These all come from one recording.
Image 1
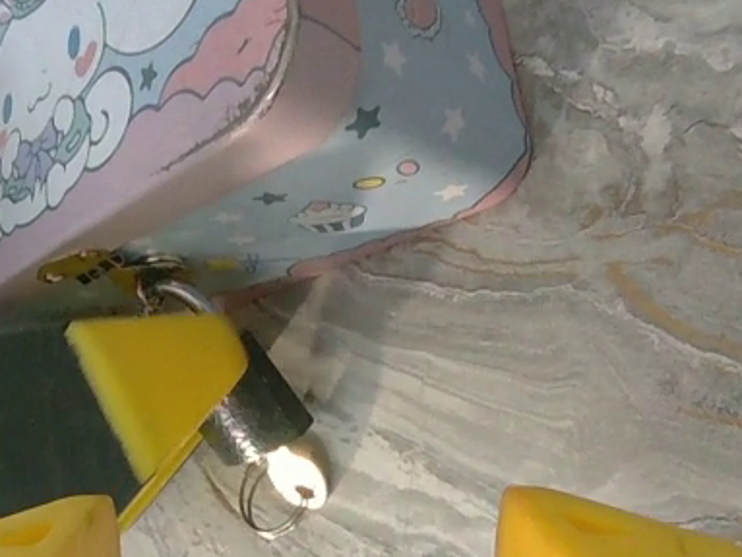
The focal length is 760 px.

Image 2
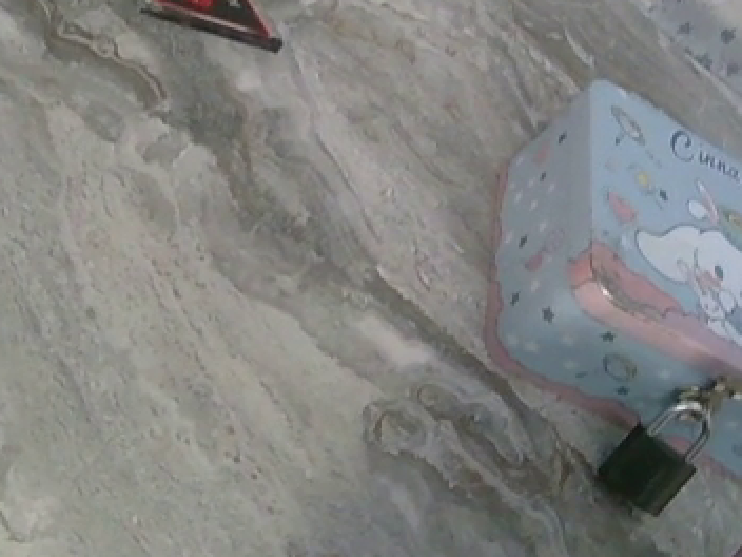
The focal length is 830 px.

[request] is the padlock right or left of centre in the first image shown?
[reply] left
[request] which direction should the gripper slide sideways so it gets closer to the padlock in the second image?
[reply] right
